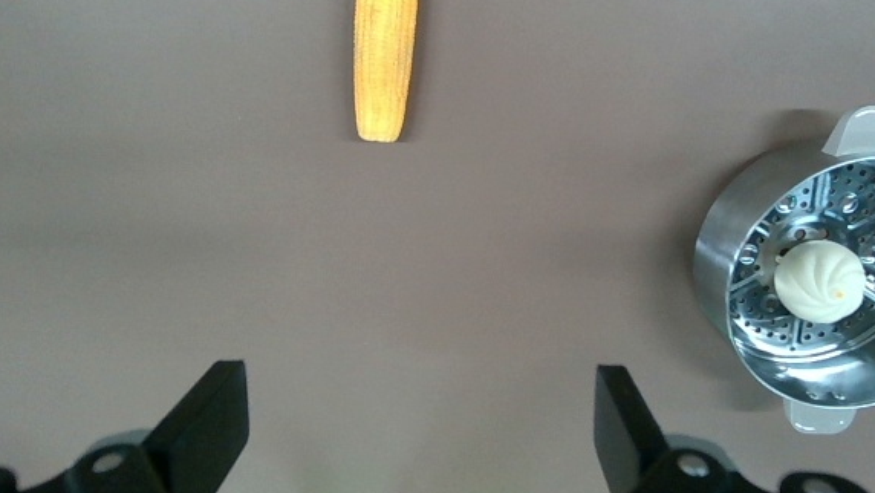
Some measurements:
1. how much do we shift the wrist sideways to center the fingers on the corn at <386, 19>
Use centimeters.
Left by 5.1 centimeters
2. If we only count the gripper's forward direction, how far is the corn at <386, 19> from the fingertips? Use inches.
13.3 inches
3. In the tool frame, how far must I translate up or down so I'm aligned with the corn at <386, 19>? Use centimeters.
Up by 13.9 centimeters
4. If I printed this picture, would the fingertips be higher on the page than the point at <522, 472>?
Yes
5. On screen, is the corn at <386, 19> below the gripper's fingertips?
No
